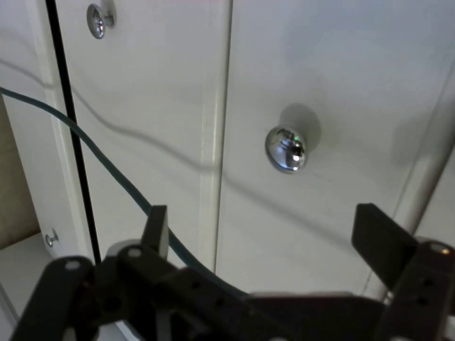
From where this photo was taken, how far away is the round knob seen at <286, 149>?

Depth: 22.3cm.

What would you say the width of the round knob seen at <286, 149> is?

Just about 2.7cm.

